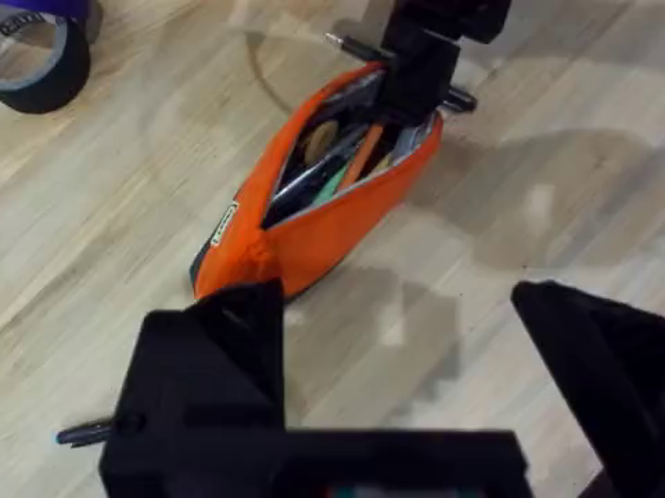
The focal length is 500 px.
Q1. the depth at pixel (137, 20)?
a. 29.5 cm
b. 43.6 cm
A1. b

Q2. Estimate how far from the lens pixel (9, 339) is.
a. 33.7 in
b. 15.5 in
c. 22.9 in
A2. b

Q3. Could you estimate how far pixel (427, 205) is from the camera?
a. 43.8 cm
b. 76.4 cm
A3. a

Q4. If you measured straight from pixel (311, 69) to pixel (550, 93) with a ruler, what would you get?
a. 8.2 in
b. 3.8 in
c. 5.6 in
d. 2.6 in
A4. a

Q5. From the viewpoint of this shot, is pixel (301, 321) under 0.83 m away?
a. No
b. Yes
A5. b

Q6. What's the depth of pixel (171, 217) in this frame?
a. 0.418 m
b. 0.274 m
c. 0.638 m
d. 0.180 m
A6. a

